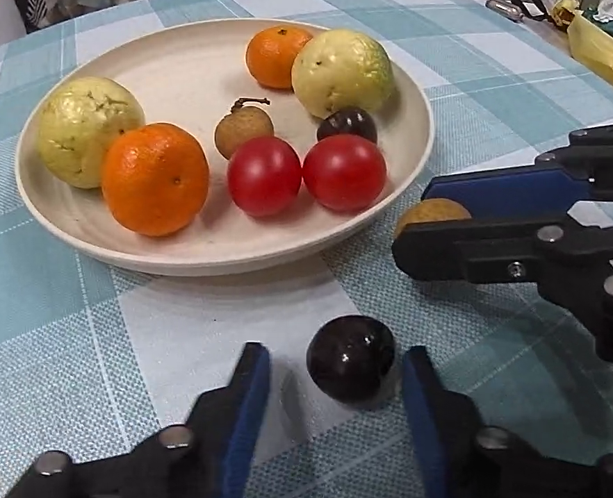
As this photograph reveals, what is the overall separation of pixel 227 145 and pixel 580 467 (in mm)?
162

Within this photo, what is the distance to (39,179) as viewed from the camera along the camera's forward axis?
161 mm

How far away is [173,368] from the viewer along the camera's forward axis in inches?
5.13

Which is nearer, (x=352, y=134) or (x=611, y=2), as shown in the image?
(x=352, y=134)

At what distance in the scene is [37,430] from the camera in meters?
0.11

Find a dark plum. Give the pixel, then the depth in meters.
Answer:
(352,369), 0.111 meters

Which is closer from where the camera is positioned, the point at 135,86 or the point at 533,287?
the point at 533,287

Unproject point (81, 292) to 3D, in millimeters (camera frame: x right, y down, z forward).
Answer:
(-86, 16, 146)

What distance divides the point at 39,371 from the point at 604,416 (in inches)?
7.99

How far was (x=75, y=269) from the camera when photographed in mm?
153

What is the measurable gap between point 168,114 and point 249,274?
0.11m

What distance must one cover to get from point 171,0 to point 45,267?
0.32 metres

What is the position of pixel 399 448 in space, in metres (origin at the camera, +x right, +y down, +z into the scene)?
(0.027, 0.060, 0.116)

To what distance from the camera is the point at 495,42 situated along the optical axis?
323mm

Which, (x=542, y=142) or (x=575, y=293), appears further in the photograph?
(x=542, y=142)

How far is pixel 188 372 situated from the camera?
0.426ft

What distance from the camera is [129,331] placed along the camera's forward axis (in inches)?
5.41

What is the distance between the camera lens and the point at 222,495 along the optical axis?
0.07m
